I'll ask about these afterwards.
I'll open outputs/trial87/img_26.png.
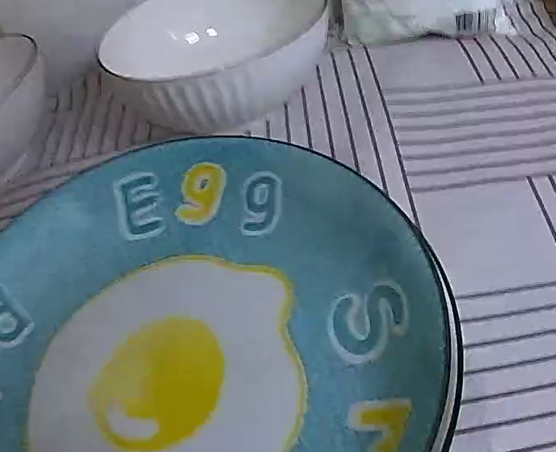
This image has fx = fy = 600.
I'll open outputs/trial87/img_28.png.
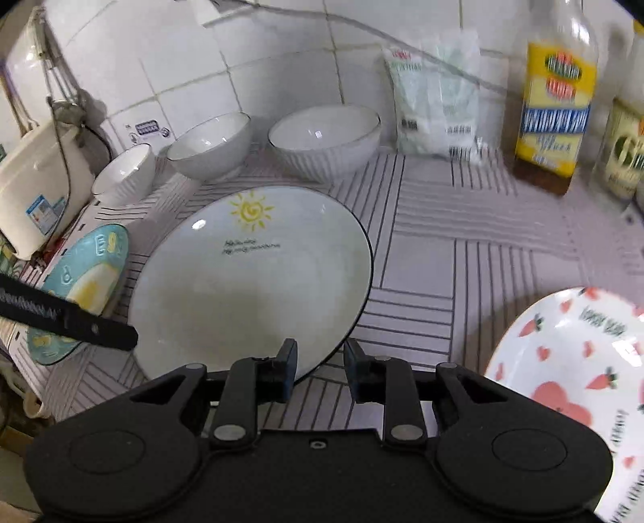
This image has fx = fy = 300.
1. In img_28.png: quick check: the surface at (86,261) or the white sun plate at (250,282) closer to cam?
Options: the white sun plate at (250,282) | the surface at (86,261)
the white sun plate at (250,282)
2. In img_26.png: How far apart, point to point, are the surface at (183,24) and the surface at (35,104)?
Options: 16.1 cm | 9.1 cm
9.1 cm
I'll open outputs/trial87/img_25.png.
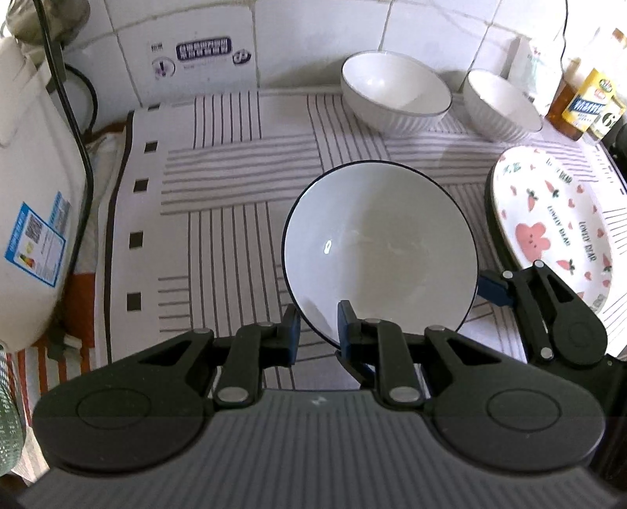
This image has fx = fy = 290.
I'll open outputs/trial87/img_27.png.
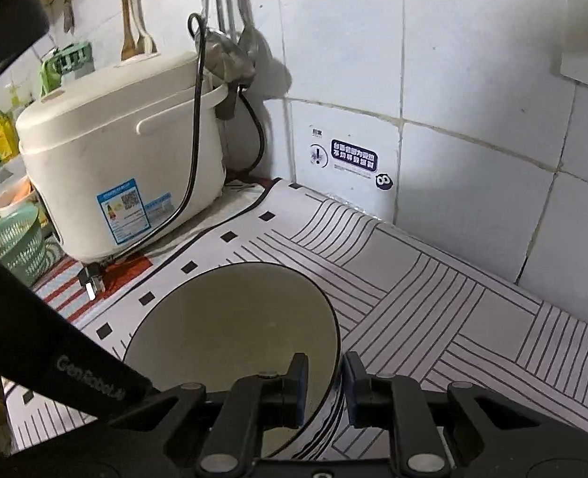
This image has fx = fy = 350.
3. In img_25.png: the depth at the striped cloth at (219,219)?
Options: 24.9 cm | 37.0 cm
24.9 cm
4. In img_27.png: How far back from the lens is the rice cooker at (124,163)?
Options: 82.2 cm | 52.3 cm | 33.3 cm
33.3 cm
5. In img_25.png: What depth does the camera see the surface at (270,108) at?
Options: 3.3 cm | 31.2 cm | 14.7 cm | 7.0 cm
31.2 cm
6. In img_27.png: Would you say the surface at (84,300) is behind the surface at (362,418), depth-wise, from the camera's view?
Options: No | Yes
Yes
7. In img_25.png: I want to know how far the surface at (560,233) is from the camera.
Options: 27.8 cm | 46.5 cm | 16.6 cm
27.8 cm
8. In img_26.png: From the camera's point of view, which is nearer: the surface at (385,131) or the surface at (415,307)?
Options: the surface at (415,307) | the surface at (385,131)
the surface at (415,307)
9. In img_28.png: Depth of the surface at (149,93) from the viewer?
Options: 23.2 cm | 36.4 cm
36.4 cm
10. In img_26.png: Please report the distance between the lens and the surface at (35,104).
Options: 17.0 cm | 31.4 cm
31.4 cm
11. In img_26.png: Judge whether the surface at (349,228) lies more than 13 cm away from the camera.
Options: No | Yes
Yes
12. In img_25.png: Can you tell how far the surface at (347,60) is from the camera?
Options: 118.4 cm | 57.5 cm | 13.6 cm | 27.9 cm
27.9 cm
